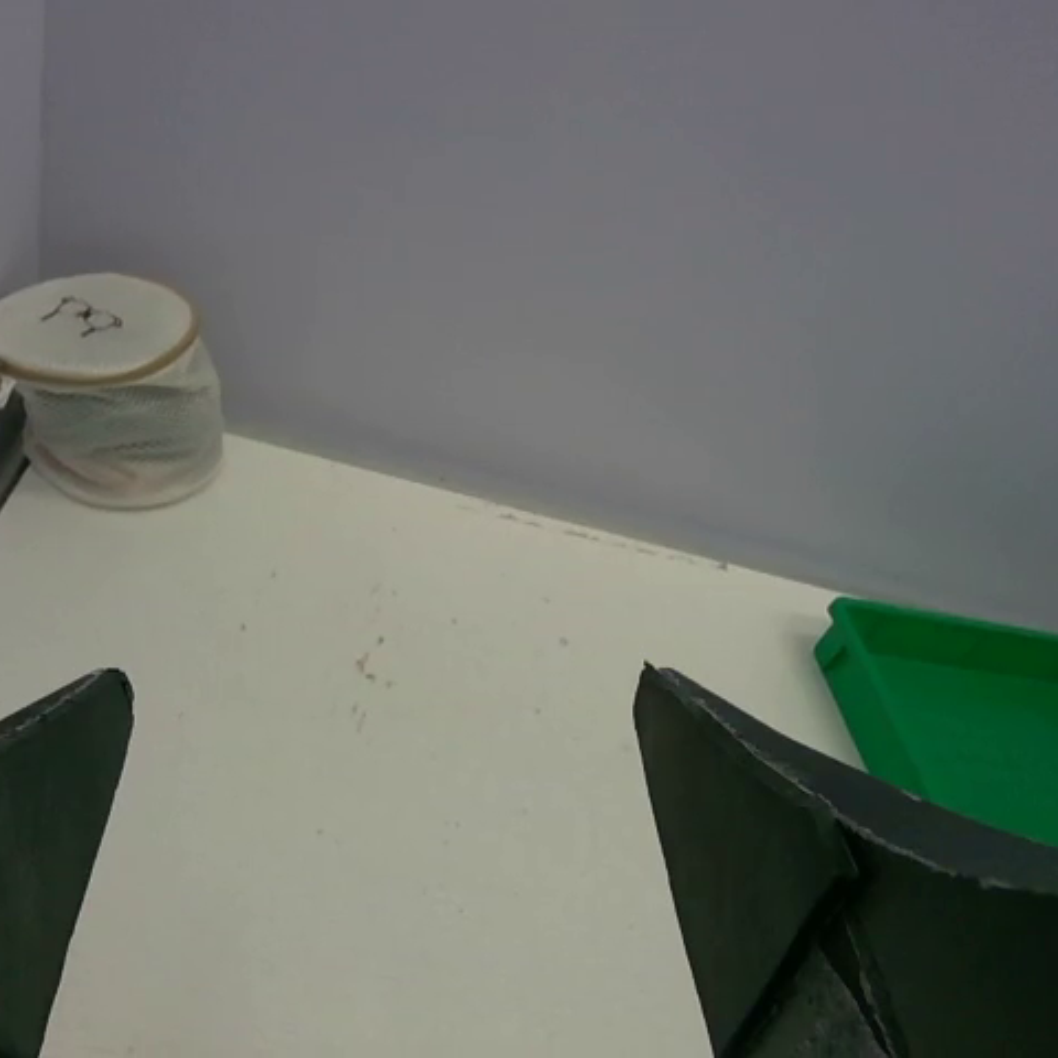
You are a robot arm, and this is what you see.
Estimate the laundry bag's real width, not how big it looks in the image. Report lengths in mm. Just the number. 146
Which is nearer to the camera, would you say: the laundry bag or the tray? laundry bag
